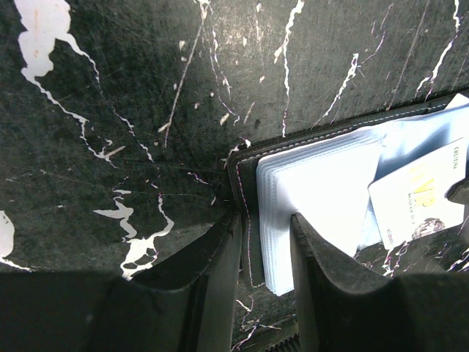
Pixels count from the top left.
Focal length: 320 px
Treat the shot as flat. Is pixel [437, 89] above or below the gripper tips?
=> above
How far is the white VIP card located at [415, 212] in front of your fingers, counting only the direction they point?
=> 2.5 cm
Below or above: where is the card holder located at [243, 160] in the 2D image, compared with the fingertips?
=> above
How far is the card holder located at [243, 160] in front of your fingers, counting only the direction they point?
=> 0.7 cm
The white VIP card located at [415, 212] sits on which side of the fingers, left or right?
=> right
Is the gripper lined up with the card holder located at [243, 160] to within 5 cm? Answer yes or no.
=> yes
